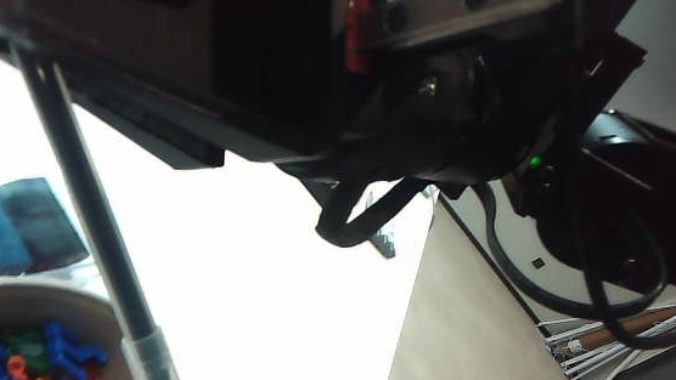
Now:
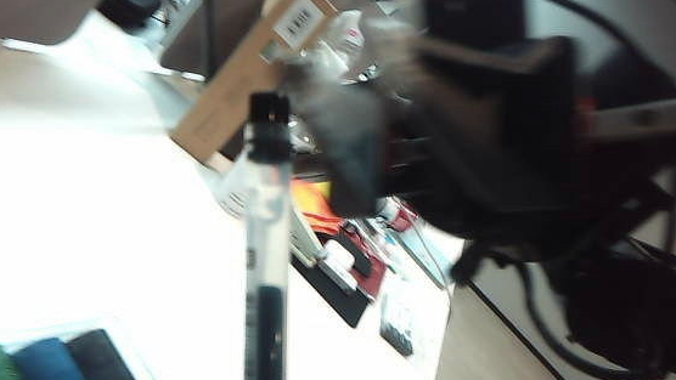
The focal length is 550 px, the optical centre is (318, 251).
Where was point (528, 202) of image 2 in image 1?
moved
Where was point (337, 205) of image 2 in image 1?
moved
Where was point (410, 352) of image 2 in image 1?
[392, 254]
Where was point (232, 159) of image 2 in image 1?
hidden
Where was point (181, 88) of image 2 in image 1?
out of view
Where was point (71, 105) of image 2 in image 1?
out of view
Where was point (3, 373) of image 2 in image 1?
out of view
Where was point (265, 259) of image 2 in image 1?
moved
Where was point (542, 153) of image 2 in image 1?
moved
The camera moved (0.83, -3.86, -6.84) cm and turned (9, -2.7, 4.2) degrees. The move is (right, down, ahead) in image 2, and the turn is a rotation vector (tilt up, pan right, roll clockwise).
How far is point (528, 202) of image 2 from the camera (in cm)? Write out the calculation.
In image 1: it moved, so can't triangulate
Depth by eye ≈ 18.9 cm
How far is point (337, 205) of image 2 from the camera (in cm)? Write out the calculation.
In image 1: it moved, so can't triangulate
Depth by eye ≈ 22.7 cm
